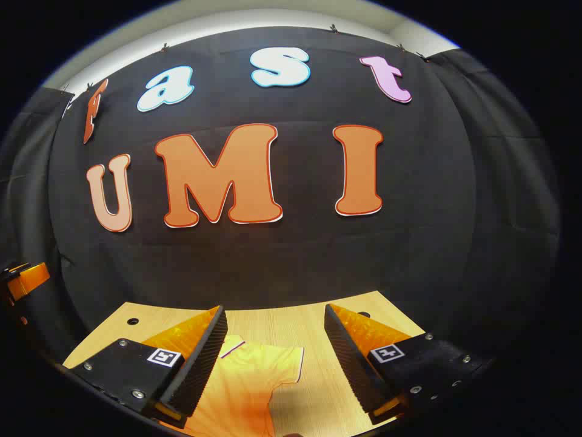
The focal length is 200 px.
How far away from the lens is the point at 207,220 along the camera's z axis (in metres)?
0.52

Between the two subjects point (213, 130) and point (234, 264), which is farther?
point (234, 264)

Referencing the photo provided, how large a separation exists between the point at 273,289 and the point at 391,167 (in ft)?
1.97

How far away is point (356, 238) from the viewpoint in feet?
1.95

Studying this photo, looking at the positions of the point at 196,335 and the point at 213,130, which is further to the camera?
the point at 213,130

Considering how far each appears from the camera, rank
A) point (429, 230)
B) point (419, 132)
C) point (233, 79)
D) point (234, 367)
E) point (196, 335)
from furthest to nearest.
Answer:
point (429, 230)
point (419, 132)
point (233, 79)
point (234, 367)
point (196, 335)

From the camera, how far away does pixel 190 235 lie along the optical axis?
0.53 meters

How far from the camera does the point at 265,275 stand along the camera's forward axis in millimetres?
596

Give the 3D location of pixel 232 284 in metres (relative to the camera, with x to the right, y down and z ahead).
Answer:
(-0.190, 0.251, 0.593)

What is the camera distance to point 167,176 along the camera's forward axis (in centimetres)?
46.5

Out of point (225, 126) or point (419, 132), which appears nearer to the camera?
point (225, 126)

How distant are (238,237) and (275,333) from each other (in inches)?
14.17

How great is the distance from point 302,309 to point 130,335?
2.126 ft

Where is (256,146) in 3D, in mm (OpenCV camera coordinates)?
(-88, -218, 483)

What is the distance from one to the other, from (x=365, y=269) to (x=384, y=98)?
692 millimetres

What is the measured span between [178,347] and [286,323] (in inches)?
22.76

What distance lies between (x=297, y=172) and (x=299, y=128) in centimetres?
14.6

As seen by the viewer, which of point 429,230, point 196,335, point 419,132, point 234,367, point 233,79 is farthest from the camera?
point 429,230

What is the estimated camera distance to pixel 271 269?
59.2 cm

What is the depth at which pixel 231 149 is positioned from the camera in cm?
47.4

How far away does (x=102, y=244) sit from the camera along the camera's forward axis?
1.566 feet

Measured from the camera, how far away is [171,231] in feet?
1.69

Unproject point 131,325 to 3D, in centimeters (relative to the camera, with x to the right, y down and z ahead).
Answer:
(-57.7, 45.5, 42.6)
